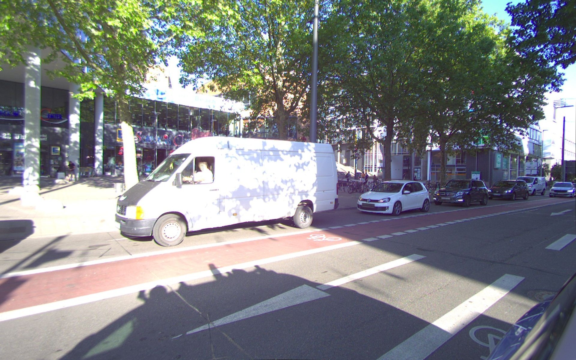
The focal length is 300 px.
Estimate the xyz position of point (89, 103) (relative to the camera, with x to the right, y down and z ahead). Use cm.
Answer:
(-2487, -896, 3803)

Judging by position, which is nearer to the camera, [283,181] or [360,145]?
[283,181]

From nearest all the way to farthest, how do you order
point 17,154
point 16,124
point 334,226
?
point 334,226, point 17,154, point 16,124

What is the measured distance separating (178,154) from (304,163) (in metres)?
3.66

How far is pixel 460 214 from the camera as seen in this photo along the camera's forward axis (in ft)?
40.9

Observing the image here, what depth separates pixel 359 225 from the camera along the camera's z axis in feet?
30.8

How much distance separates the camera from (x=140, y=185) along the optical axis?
679 cm

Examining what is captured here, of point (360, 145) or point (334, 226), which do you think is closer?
point (334, 226)

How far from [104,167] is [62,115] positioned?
22.2ft

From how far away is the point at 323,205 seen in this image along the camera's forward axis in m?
9.53

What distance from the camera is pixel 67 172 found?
2603cm

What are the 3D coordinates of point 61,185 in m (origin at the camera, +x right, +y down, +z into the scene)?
(-16.73, 0.62, 22.32)

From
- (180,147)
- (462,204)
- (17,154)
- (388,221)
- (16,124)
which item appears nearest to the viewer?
(180,147)

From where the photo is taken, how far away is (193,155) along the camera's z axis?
22.5 ft

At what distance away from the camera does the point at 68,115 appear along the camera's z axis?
26724mm

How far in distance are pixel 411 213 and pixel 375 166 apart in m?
61.6

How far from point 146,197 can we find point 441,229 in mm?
8132

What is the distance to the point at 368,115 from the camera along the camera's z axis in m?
27.4

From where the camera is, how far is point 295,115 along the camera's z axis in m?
18.3

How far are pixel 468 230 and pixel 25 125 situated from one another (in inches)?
1003

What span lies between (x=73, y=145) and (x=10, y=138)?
621cm

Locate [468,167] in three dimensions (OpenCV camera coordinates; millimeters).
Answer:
(33804, -1522, 54663)

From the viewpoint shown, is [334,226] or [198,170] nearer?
[198,170]
